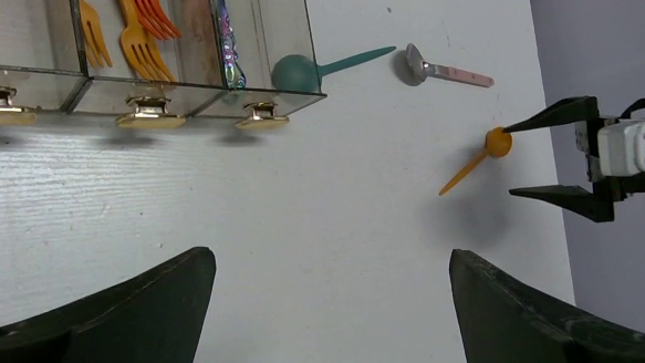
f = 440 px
### I want to know the distance between the gripper fingertips and the teal spoon seen at x=295, y=73.
1: 23.7cm 2: 13.9cm
1

### I want to know the distance between the gripper fingertips and the metallic spoon seen at x=424, y=70.
1: 26.5cm 2: 40.7cm
2

